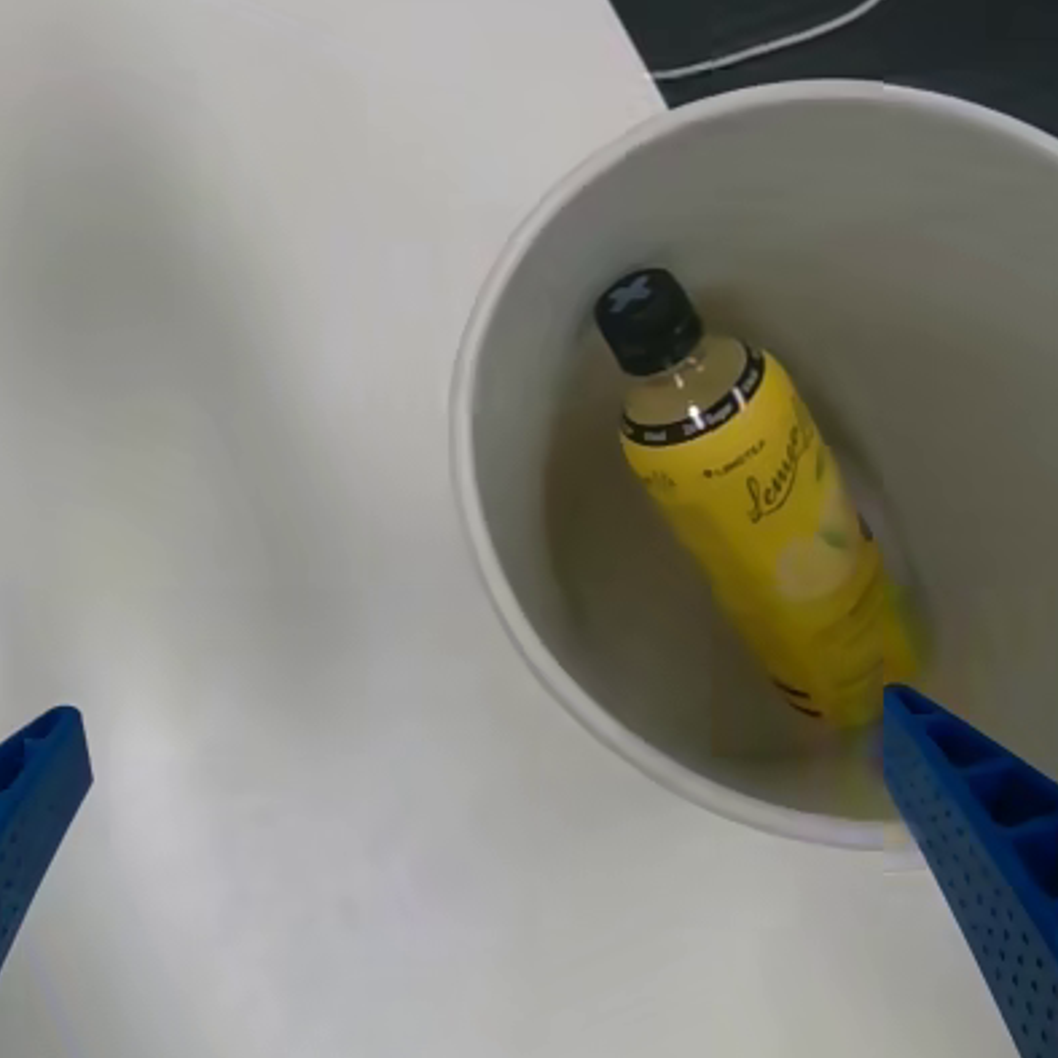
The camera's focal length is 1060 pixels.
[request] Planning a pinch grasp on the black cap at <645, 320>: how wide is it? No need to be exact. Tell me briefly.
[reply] Something like 3 cm.
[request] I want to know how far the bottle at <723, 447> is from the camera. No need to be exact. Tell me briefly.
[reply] About 35 cm.
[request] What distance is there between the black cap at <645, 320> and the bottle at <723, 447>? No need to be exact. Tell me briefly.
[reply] I'd say 5 cm.
